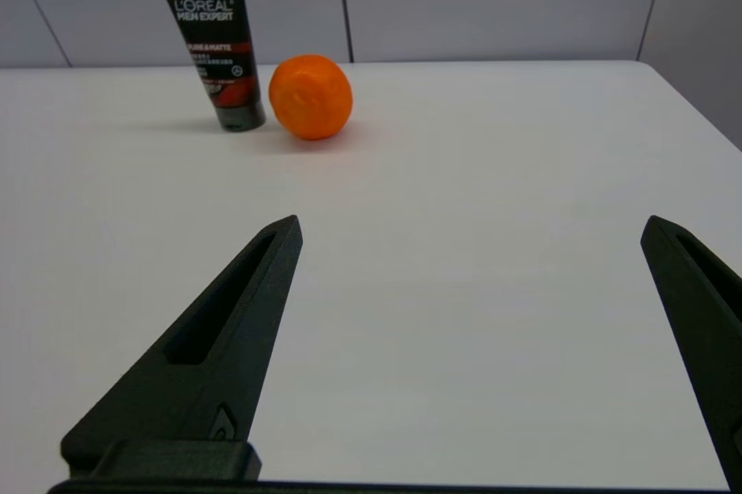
**Question:** Does the orange at pixel (310, 90) come in narrower than 0.1 m? True or false?
**Answer:** True.

**Question:** Which horizontal direction must the tube at pixel (212, 18) itself travel to be centred in the picture?
**Answer:** Right.

